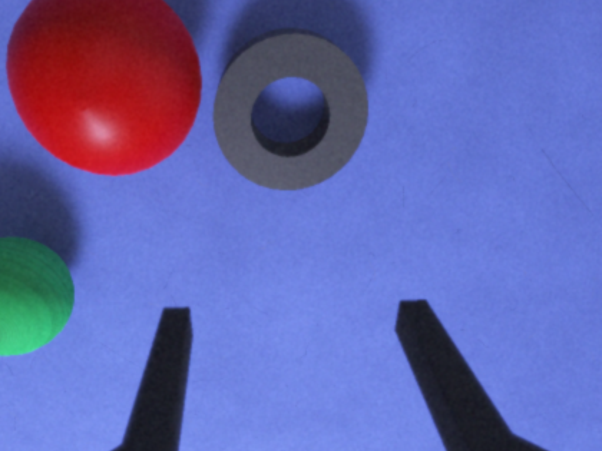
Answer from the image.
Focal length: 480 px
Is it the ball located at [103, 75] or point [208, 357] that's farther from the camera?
point [208, 357]
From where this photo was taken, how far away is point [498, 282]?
272 millimeters
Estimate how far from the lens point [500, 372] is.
305 millimeters
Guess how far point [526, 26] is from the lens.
212 millimeters
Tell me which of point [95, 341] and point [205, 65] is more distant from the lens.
point [95, 341]
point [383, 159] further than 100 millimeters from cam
yep
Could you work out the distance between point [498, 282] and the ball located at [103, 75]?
223 millimeters
